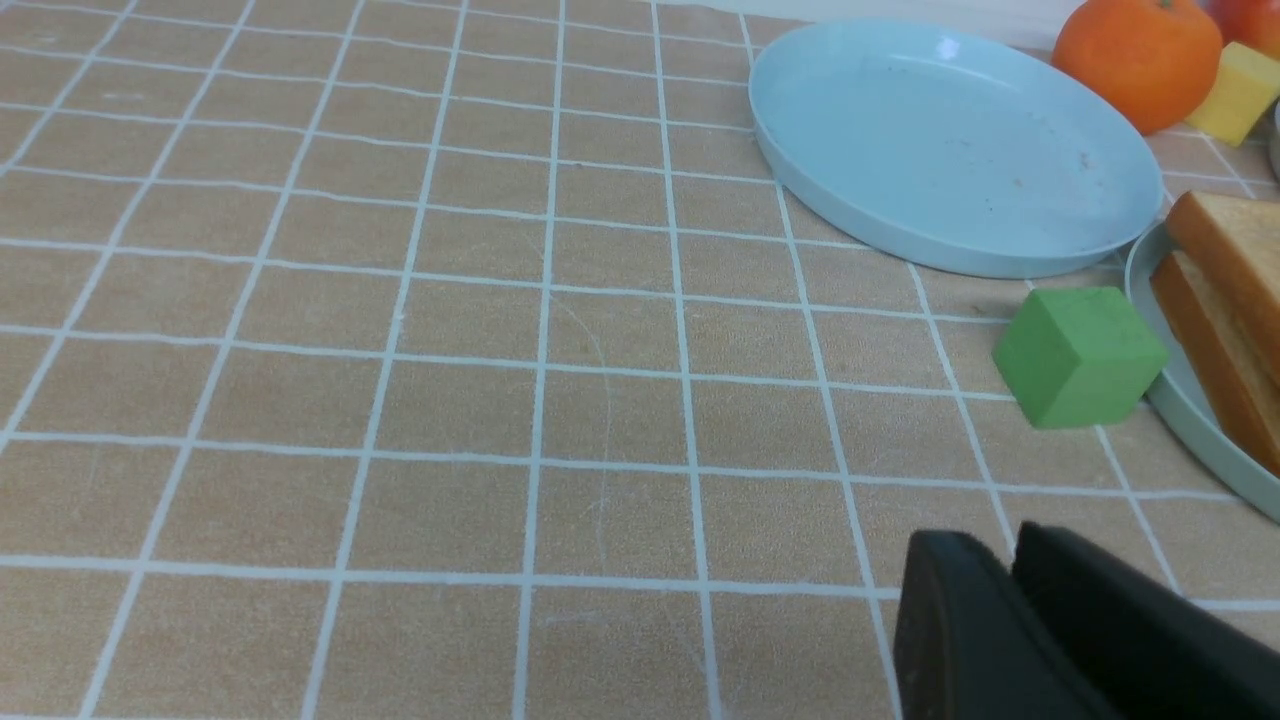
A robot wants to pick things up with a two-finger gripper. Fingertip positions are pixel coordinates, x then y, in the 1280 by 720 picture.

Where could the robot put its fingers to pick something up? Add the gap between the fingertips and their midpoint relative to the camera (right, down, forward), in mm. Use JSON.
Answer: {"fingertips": [[1007, 316], [1128, 434]], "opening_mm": 59, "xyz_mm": [146, 0, 316]}

